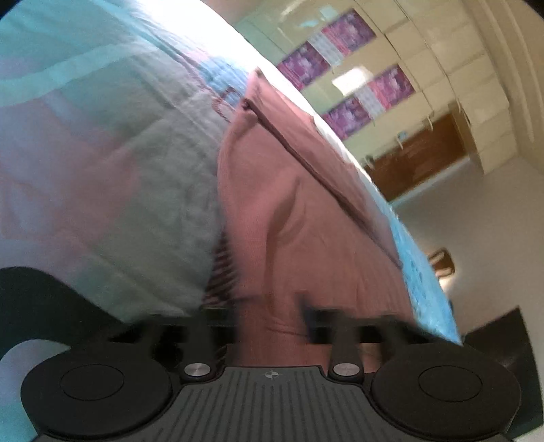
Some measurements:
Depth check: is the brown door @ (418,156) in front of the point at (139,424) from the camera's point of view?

no

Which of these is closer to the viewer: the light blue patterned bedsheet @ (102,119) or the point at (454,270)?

The light blue patterned bedsheet @ (102,119) is closest.

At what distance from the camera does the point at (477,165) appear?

I'd say 112.5 in.

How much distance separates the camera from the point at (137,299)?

Looks like 4.8 in.

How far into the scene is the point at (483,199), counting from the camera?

That's 104.3 in.

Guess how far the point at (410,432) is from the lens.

The depth is 1.4 in.

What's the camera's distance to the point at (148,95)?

The camera is 7.8 in from the point at (148,95).

